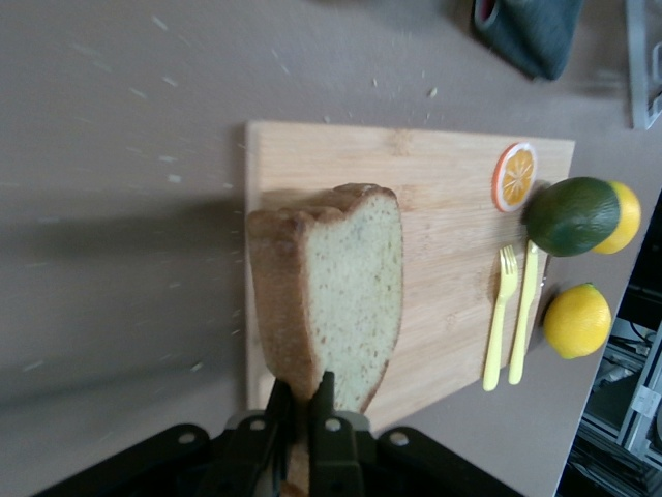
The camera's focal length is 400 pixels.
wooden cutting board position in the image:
(434, 237)
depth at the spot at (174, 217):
20.5 cm.
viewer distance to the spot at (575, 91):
38.6 cm.
